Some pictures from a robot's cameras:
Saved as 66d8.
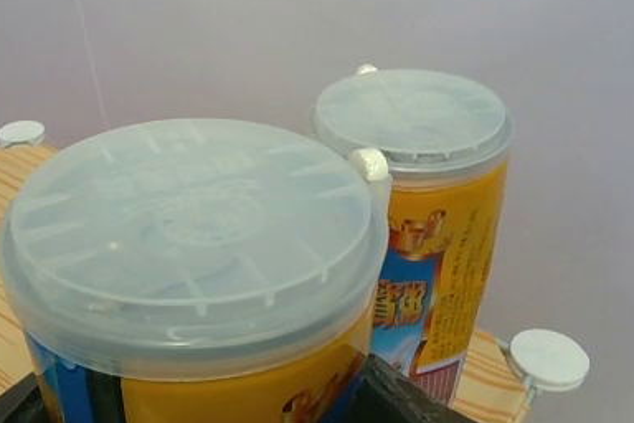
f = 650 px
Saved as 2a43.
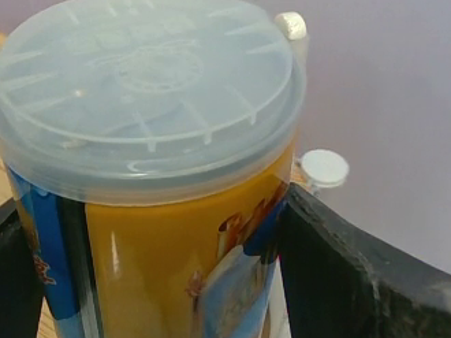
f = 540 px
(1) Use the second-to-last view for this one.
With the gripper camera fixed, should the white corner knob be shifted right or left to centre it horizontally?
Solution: Left
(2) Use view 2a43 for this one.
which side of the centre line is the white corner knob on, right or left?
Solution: Right
